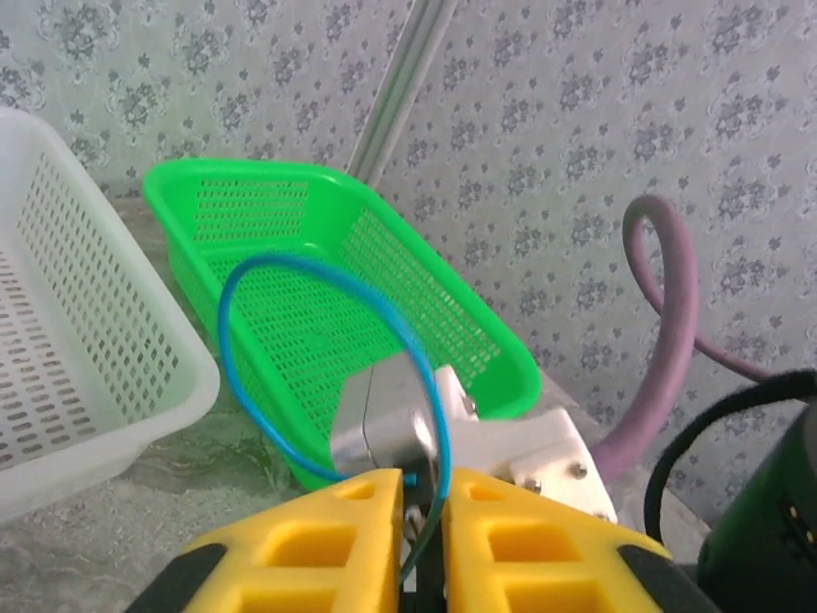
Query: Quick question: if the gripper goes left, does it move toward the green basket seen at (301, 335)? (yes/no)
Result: yes
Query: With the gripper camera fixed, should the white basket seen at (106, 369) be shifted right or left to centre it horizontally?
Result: right
